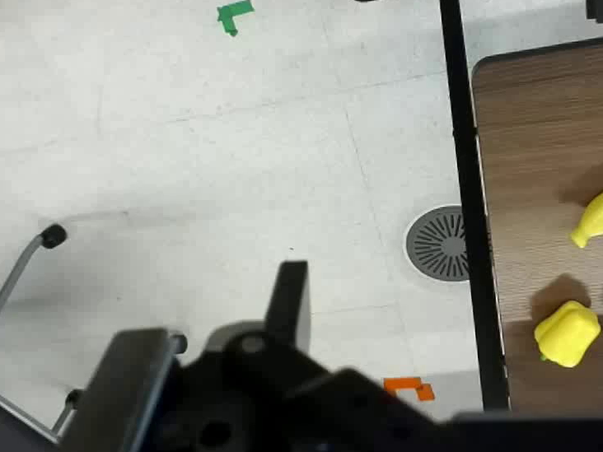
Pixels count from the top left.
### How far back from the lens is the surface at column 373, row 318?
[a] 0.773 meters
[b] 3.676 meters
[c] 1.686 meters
c

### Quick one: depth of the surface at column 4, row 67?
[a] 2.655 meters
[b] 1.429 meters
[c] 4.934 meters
b

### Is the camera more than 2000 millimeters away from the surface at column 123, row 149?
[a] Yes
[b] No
b

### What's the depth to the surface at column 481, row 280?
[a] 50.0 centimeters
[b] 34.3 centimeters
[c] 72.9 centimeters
c

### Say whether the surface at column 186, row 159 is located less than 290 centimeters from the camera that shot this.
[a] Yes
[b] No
a

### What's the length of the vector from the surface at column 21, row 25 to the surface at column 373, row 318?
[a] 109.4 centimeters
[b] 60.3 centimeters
a

